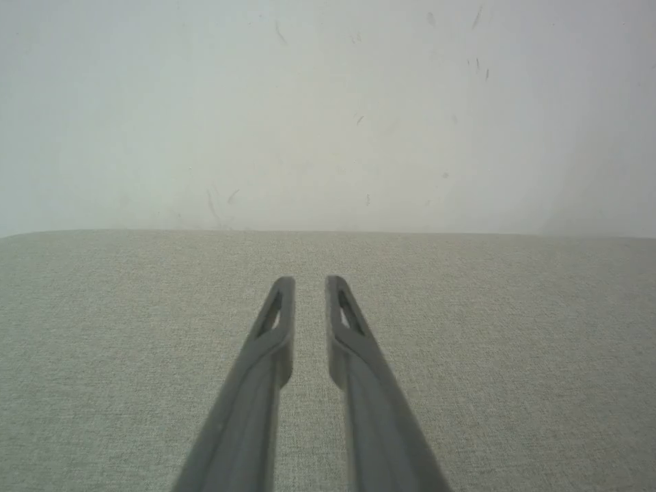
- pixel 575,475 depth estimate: 7.0 inches
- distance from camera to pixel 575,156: 22.3 inches
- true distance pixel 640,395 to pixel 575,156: 18.9 inches
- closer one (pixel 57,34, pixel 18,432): Pixel 18,432
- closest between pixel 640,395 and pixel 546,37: Pixel 640,395
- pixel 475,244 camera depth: 15.0 inches
